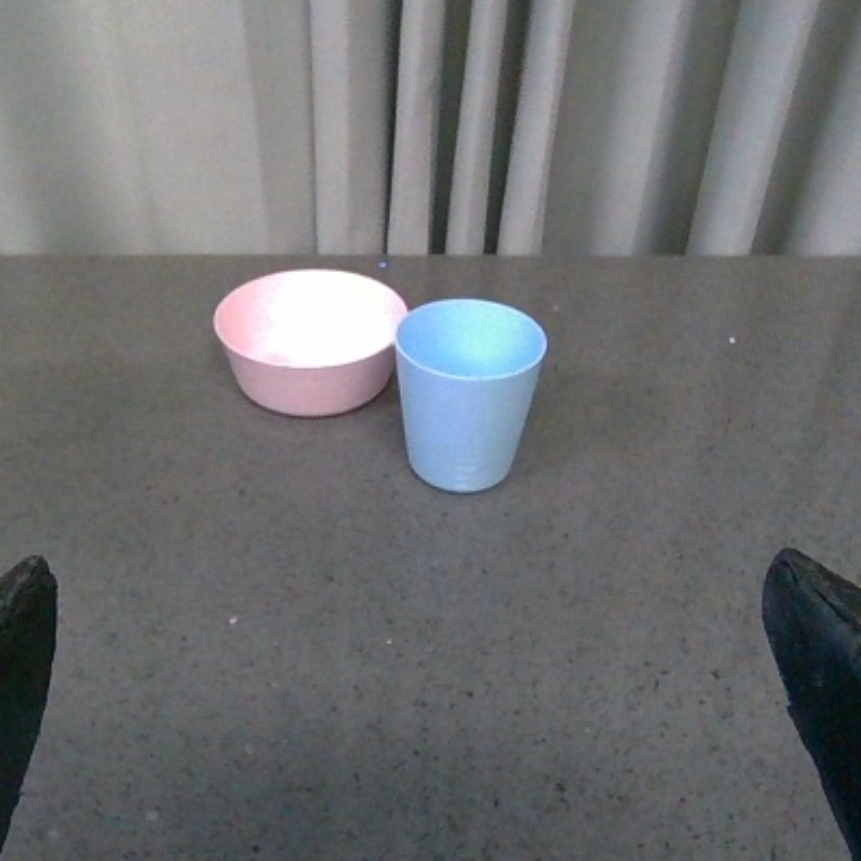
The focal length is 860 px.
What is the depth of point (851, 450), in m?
0.49
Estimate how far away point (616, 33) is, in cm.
61.8
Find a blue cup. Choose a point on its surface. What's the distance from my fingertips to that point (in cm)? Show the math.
Where the fingertips would meet: pixel (403, 577), depth ~ 10.0 cm
Blue cup: pixel (472, 354), depth ~ 47.7 cm
Forward = object depth - fingertip depth = 47.7 - 10.0 = 37.7 cm
Right of the fingertips ~ 6.8 cm
Down from the fingertips ~ -4.0 cm
Straight-line distance = sqrt(forward**2 + right**2 + down**2) = sqrt(37.7**2 + 6.8**2 + (-4.0)**2) = 38.5 cm
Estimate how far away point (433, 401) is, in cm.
42.6
